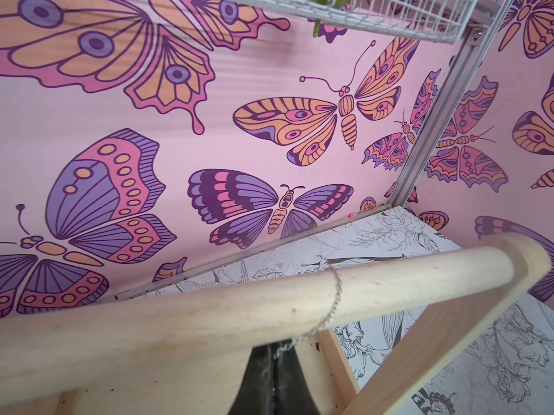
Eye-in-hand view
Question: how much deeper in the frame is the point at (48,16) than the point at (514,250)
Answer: 7.7 cm

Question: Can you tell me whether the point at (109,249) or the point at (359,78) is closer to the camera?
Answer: The point at (109,249)

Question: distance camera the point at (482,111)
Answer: 49.2 cm

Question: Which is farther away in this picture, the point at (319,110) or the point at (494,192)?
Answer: The point at (494,192)

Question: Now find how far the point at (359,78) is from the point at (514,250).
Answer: 35.9 cm

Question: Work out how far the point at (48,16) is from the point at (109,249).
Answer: 23.1 cm

